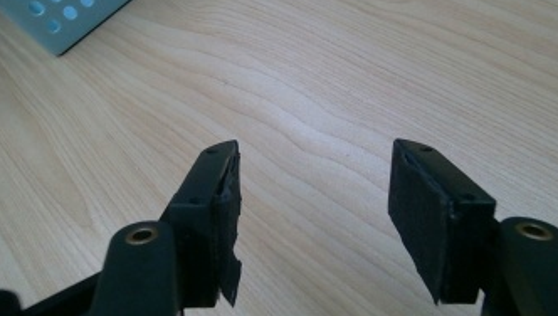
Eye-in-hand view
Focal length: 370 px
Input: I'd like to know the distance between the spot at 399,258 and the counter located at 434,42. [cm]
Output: About 13.2 centimetres.
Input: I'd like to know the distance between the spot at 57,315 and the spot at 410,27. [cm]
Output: About 22.9 centimetres.
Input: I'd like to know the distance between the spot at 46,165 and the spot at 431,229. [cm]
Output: About 22.7 centimetres.
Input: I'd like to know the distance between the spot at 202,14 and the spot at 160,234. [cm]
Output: About 23.1 centimetres.
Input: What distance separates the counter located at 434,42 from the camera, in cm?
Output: About 21.6 centimetres.
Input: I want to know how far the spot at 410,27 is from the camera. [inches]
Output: About 8.8 inches.
